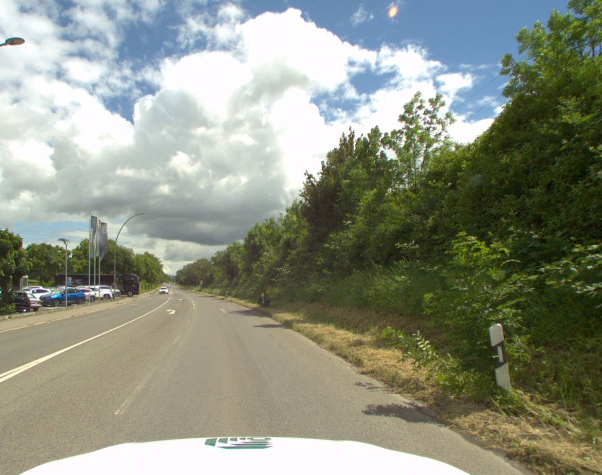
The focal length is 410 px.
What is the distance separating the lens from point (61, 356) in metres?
8.17

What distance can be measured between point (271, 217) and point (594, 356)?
38.8 metres

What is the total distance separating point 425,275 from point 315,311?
7834mm

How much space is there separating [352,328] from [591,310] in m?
6.41

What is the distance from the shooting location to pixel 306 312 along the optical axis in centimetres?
1797

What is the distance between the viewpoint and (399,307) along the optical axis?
10.7 meters

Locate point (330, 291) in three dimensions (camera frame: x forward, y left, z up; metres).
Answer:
(16.95, -1.06, -2.21)

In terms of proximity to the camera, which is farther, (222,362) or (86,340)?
(86,340)

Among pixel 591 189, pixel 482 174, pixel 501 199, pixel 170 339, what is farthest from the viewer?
pixel 170 339

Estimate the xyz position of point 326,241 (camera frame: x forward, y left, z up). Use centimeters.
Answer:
(2373, -121, -29)

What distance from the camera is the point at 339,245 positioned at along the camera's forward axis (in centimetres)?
2035

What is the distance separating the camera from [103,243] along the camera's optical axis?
44.2m

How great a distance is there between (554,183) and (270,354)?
20.1 feet

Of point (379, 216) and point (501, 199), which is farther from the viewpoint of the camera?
point (379, 216)

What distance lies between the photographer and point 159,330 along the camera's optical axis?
1329 centimetres

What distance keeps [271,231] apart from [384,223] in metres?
39.0

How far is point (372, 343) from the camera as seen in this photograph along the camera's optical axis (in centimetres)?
892

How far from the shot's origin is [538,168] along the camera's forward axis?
30.5 feet

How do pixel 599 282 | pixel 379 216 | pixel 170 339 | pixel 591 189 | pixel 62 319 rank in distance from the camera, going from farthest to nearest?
pixel 62 319 > pixel 379 216 > pixel 170 339 > pixel 591 189 > pixel 599 282

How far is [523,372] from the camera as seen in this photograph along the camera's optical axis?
217 inches

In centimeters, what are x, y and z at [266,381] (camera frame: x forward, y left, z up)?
(620, 56, -222)

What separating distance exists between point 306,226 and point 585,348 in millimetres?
23205

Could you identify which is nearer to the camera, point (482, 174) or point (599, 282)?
point (599, 282)
